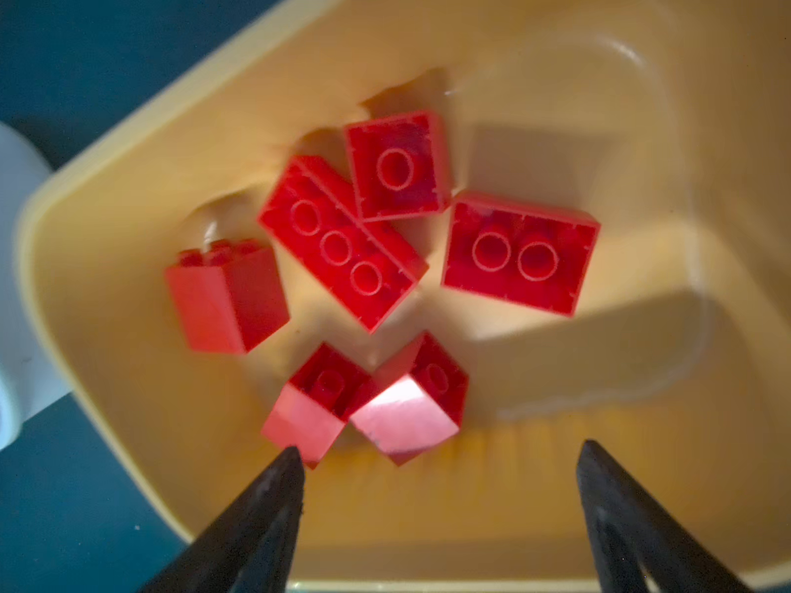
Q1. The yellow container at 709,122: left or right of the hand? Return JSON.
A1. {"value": "right"}

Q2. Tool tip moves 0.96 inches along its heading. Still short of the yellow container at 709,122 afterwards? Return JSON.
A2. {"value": true}

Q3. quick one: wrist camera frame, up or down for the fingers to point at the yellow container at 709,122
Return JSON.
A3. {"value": "up"}

